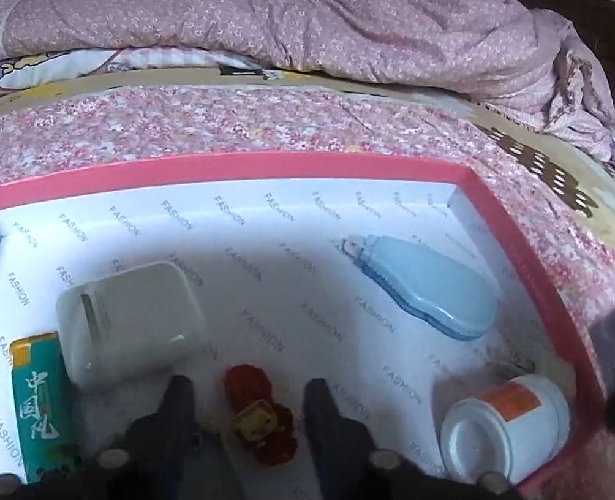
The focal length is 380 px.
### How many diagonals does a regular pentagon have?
Five diagonals

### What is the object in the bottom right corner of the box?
It is a small white bottle lying on its side.

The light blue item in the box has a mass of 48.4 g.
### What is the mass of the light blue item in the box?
The light blue item has a mass of 48.4 g.

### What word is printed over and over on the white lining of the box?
The word "FASHION" is repeated across the lining.

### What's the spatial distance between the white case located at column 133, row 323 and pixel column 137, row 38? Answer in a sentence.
Pixel column 137, row 38 lies at a distance from the white case located at column 133, row 323 of about 589 millimeters.

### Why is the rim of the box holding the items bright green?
It isn't green; the rim is pink-red.

